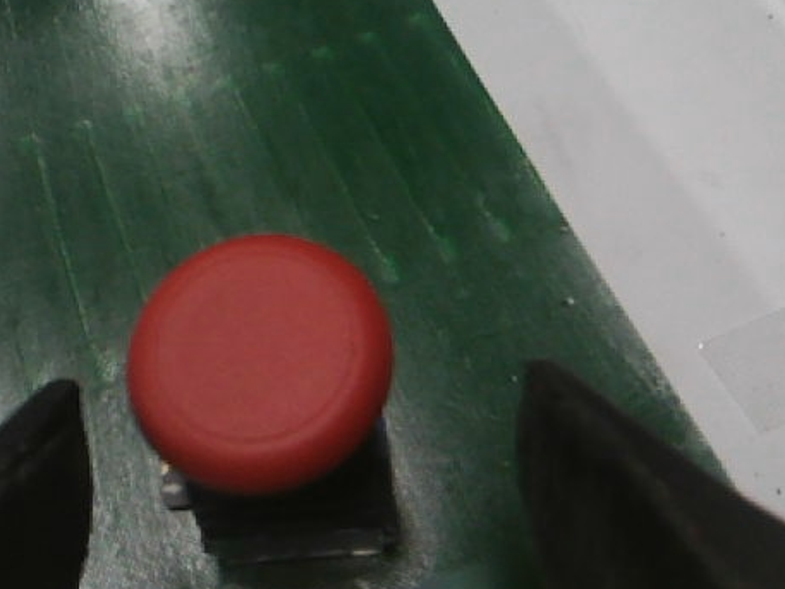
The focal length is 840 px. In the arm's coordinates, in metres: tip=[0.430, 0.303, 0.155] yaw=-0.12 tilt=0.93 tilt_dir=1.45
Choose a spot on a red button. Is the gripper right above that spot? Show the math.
Red button: pixel (258, 361)
Spot straight below the gripper: (315, 437)
Offset right in the picture ≈ -0.007 m
Offset up in the picture ≈ 0.006 m
Picture right, in the arm's axes = (cos(yaw), sin(yaw)) = (cos(-0.12), sin(-0.12)) = (0.993, -0.120)
Picture up, in the arm's axes = (-sin(yaw), cos(yaw)) = (0.120, 0.993)
Move = offset right · picture right + offset up · picture up = -0.007 · (0.993, -0.120) + 0.006 · (0.120, 0.993) = (-0.006, 0.007) m
New position = tip + move = (0.430, 0.303) + (-0.006, 0.007) = (0.424, 0.310) m
Length of the move = √((-0.006)² + 0.007²) = 0.009 m
Lined up (within 0.02 m)? 0.009 < 0.02, so yes
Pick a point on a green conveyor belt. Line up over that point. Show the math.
Green conveyor belt: pixel (198, 45)
Spot straight below the gripper: (315, 437)
Offset right in the picture ≈ -0.032 m
Offset up in the picture ≈ 0.142 m
Picture right, in the arm's axes = (cos(yaw), sin(yaw)) = (cos(-0.12), sin(-0.12)) = (0.993, -0.120)
Picture up, in the arm's axes = (-sin(yaw), cos(yaw)) = (0.120, 0.993)
Move = offset right · picture right + offset up · picture up = -0.032 · (0.993, -0.120) + 0.142 · (0.120, 0.993) = (-0.015, 0.145) m
New position = tip + move = (0.430, 0.303) + (-0.015, 0.145) = (0.415, 0.448) m
Length of the move = √((-0.015)² + 0.145²) = 0.146 m
Lined up already (within 0.02 m)? 0.146 ≥ 0.02, so no
